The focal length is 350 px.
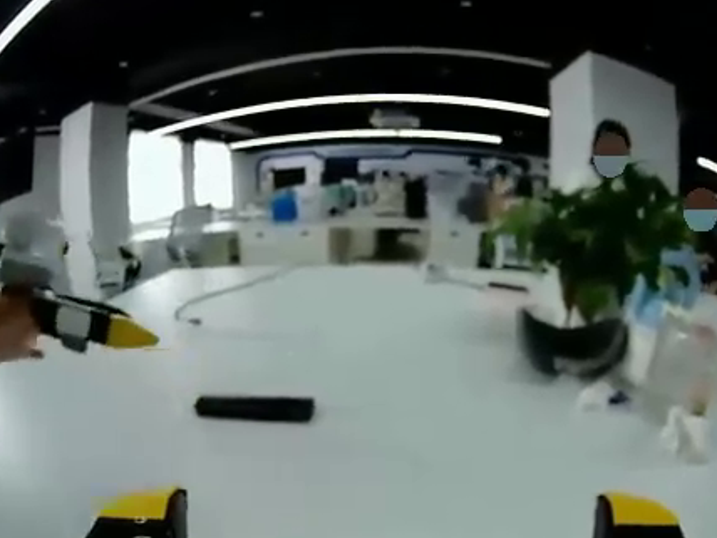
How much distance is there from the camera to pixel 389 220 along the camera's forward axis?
3.40 meters

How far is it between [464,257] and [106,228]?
412.4cm

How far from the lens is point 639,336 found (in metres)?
0.36

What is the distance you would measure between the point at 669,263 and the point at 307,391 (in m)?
0.51

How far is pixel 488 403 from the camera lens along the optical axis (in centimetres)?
38.5

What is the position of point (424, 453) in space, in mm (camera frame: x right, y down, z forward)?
(63, 178, 307)

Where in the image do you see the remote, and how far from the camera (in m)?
[253,408], 0.372 m

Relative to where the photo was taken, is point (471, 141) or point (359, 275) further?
point (471, 141)

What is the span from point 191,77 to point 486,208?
3690 mm

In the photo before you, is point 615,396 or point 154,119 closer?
point 615,396

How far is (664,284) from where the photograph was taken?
1.115ft

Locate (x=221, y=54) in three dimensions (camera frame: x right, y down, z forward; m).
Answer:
(-1.474, -2.346, 3.098)

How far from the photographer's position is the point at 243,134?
17.650 ft

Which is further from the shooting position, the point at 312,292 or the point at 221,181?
the point at 221,181

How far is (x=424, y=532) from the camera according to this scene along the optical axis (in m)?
0.21

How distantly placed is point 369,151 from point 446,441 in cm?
537.8

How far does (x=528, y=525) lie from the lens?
0.663 feet

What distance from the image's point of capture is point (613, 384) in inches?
14.69
